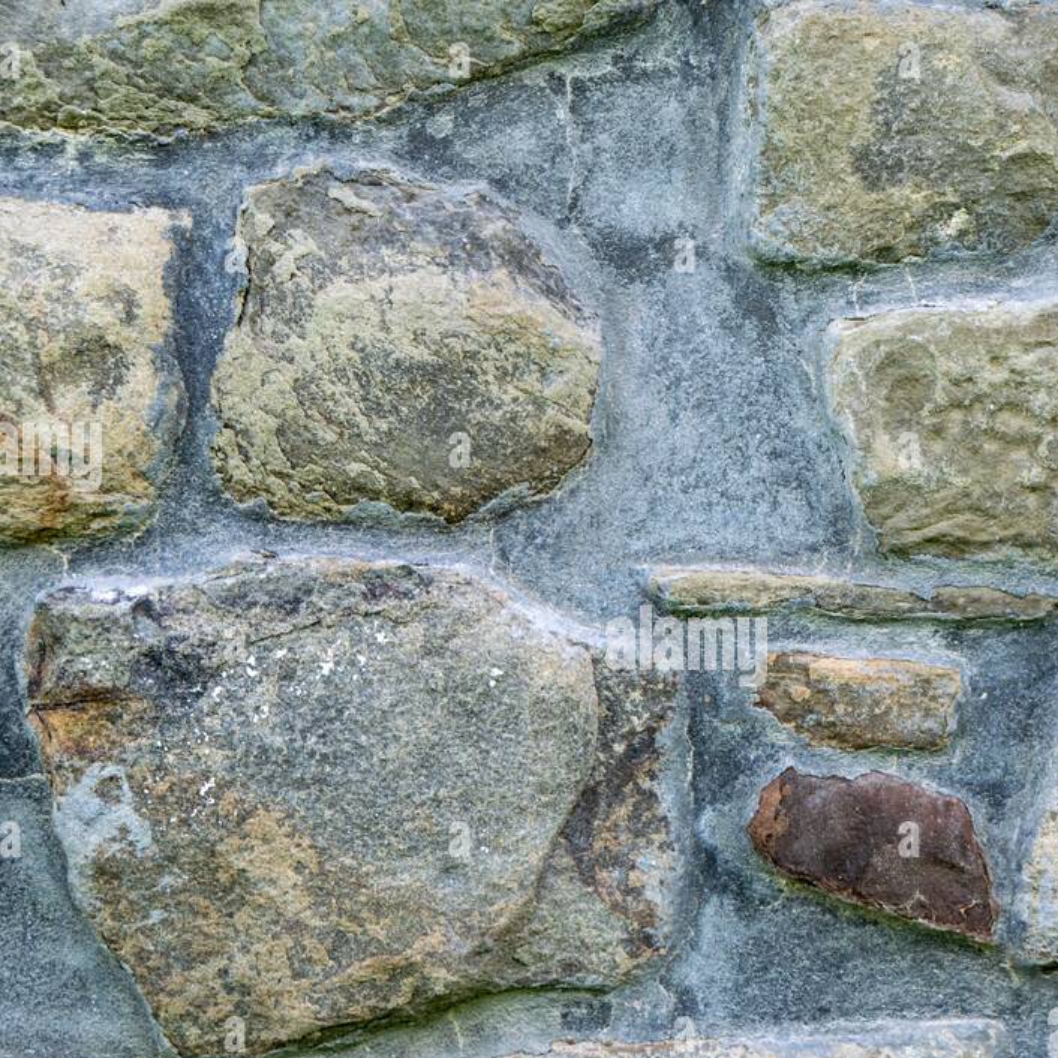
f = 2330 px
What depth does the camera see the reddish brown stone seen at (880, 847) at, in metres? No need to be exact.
1.40 m.
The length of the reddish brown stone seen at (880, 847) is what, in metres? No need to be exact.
0.15 m.
